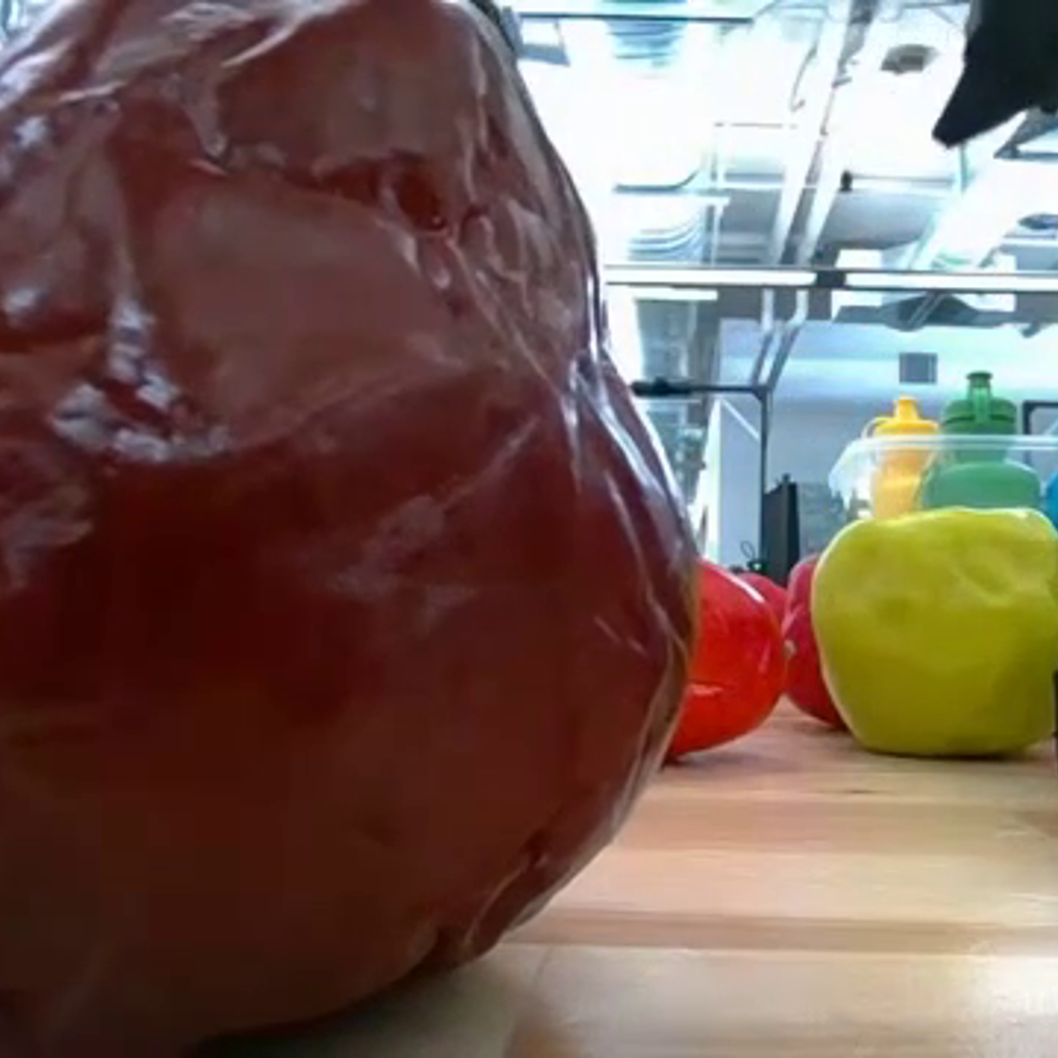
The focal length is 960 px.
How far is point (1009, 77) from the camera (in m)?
0.404
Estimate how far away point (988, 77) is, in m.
0.403
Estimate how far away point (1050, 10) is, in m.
0.339
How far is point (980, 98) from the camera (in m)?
0.401
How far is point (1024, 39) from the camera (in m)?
0.342
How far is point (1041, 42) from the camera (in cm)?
40.7
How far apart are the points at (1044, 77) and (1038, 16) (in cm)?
7.0
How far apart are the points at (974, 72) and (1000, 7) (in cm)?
6.2
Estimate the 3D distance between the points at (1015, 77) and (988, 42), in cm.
6.8
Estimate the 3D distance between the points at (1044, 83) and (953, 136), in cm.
4.6
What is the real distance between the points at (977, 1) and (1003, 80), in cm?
4.4
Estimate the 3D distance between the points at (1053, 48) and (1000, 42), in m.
0.082
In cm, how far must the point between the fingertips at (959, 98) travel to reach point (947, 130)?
2.5
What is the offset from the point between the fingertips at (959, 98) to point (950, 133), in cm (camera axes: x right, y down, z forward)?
0.4, 0.4, 2.4
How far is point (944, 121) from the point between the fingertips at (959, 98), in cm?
2.5
